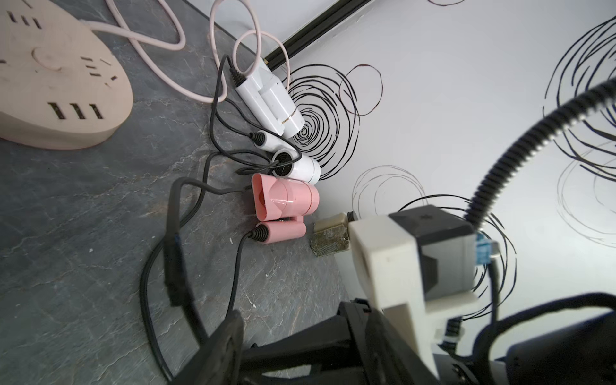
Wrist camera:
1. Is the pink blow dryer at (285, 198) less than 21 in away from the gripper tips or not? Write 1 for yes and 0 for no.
1
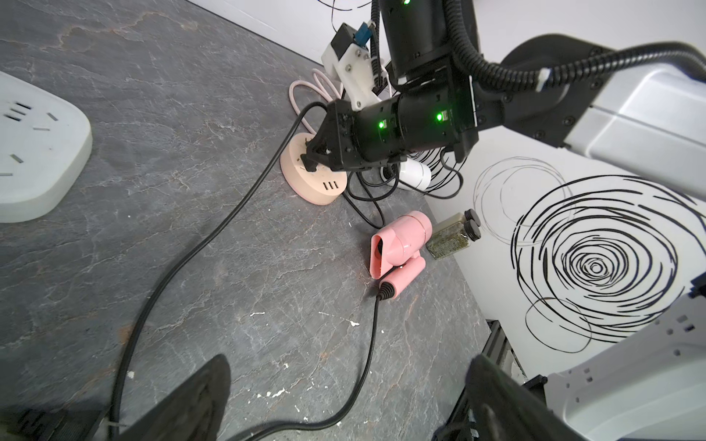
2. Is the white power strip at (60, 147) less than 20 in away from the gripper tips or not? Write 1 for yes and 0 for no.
1
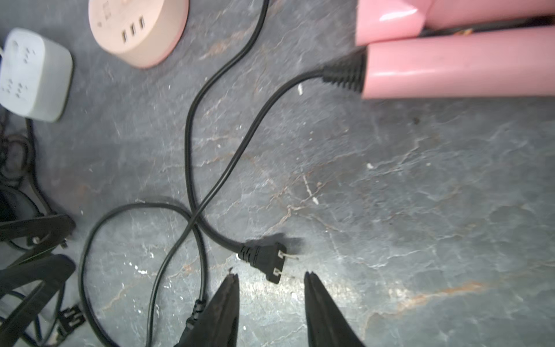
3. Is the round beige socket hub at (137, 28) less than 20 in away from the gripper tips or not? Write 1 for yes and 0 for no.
1
